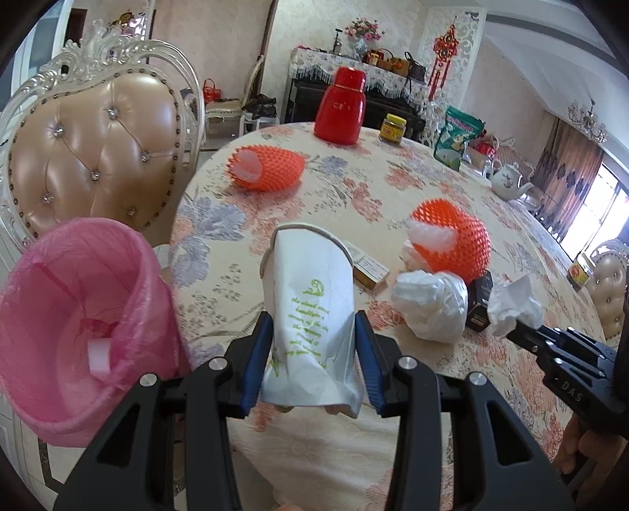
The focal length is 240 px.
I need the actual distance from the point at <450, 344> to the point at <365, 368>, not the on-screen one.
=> 0.193 meters.
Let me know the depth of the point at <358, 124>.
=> 0.621 meters.
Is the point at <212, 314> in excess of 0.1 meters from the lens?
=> Yep.
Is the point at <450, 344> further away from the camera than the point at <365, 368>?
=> Yep.
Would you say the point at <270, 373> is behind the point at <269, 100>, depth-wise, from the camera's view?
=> Nope.
